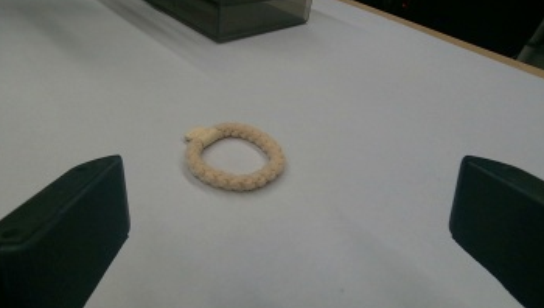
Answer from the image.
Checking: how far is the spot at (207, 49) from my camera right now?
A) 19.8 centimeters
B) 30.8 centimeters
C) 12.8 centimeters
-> B
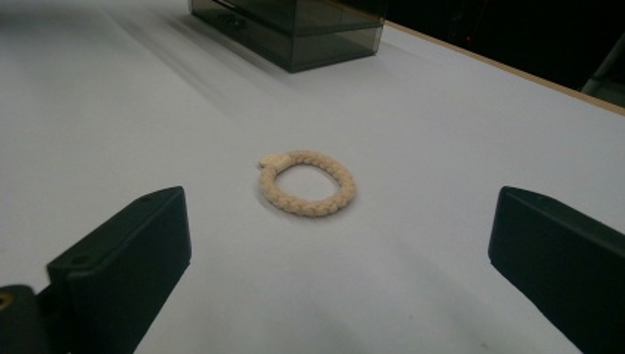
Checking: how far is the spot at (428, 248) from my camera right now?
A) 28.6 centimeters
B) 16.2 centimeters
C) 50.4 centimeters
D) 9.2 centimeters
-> B
